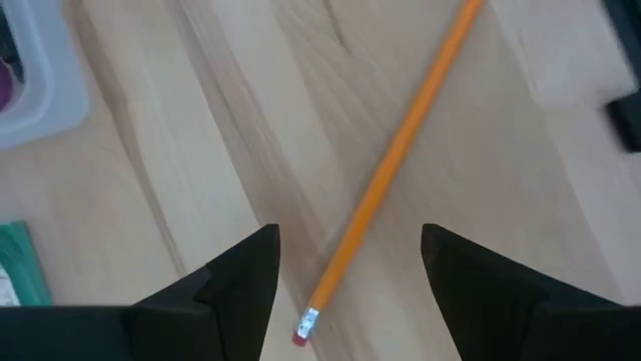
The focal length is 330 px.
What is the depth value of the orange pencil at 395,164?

5.7 inches.

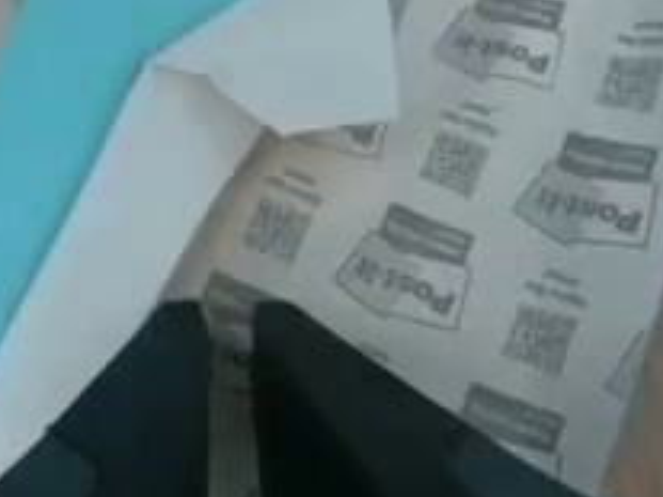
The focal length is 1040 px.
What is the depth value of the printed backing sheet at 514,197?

4.3 inches.

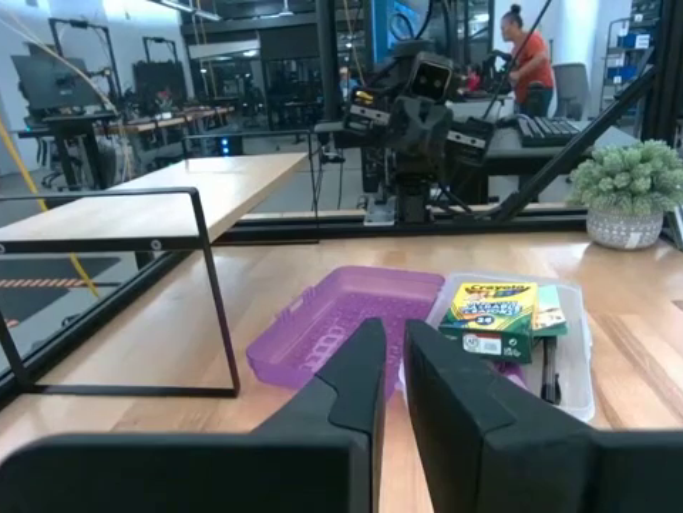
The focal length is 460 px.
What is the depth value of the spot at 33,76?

136.0 inches.

